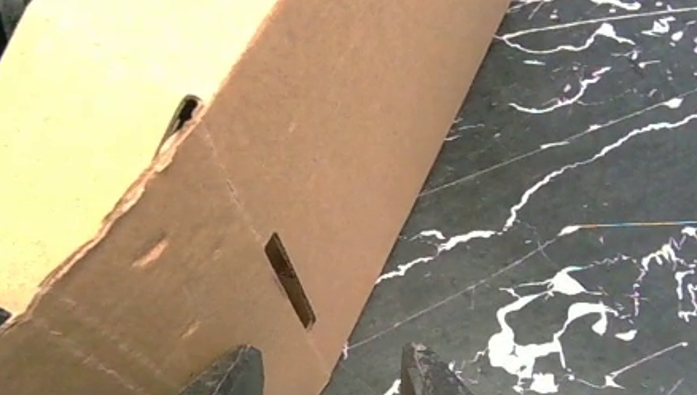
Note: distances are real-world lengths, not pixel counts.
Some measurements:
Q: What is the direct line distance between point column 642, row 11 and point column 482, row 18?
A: It's about 2.9 inches.
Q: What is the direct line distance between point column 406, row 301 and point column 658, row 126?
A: It's about 4.3 inches.
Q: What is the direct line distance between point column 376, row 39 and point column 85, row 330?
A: It's about 3.4 inches.
